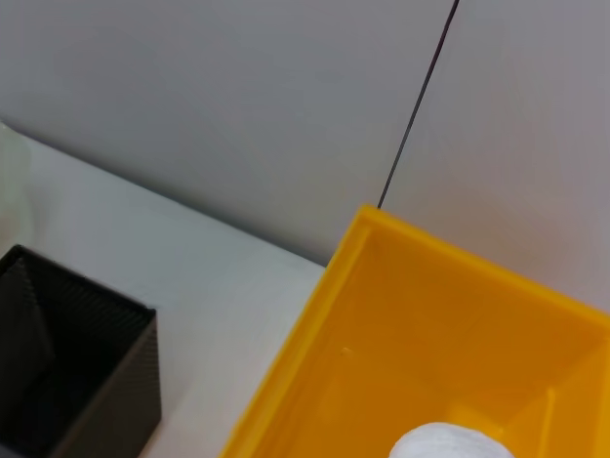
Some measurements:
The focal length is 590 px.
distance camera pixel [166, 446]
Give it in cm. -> Looks like 32.2 centimeters.
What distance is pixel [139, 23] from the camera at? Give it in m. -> The depth is 0.335 meters.
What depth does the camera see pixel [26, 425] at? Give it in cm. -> I'd estimate 31.4 centimeters.
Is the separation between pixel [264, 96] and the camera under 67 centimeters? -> Yes
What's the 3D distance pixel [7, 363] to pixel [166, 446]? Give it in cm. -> Straight line: 9.2 centimeters.
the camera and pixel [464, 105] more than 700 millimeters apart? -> No
